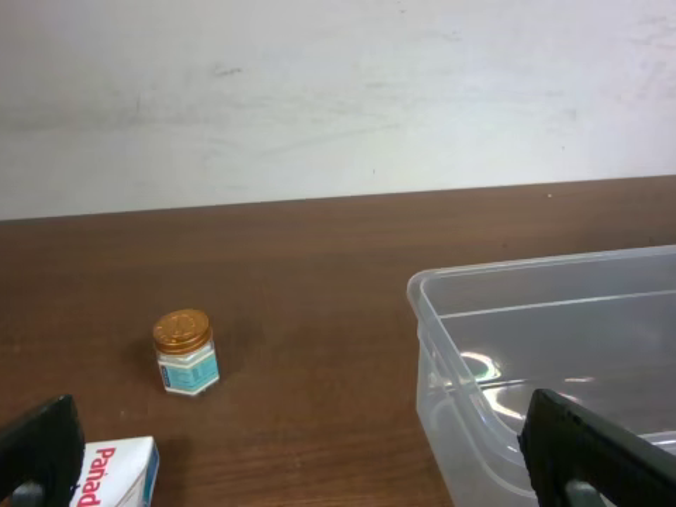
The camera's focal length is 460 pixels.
depth at point (304, 90) - 56 centimetres
sensor-to-point (44, 211) distance - 58 centimetres
camera-to-point (540, 295) distance - 30 centimetres
